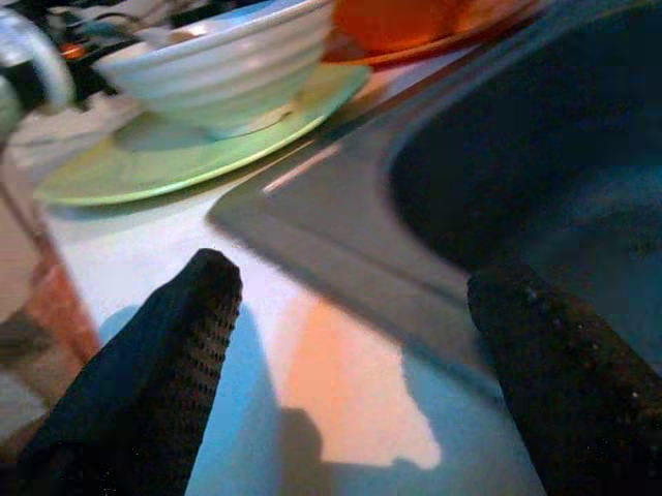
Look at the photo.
point (72, 269) camera distance (mm):
198
point (400, 347) camera distance (mm):
110
point (203, 407) camera distance (mm):
76
point (483, 18) camera distance (mm):
316
point (124, 308) camera distance (mm):
161
point (256, 396) camera distance (mm):
113
range to point (334, 247) (mm):
152
dist point (483, 18) to point (203, 407) (mm):
345
